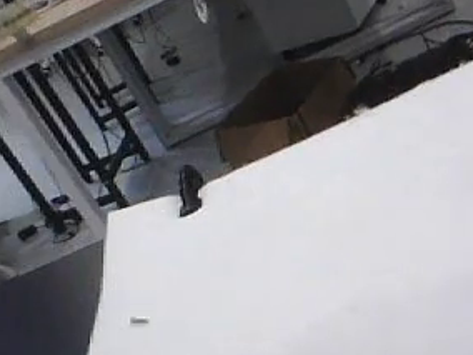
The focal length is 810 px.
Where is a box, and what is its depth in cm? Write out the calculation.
Pixel: (303, 97)
Opposite edges: (218, 138), (351, 76)
Size in pixels = √((351 − 218)² + (138 − 76)²) = 147 px
Real size ≈ 41.3 cm
Distance = focal length × real size ÷ size in pixels = 810 × 41.3 ÷ 147 = 227.6 cm
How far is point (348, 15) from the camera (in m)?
3.116
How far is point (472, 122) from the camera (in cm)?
63.2
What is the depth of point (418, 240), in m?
0.537
